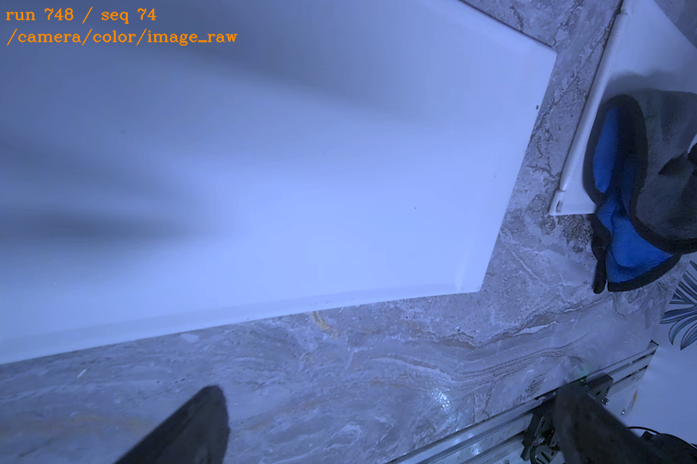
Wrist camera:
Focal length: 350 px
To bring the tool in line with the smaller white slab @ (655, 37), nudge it right.
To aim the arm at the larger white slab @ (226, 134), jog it 0.06 m left and 0.06 m up.
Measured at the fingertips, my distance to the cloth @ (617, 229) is 0.29 m.
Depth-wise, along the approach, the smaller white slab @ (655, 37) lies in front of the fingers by 0.23 m.
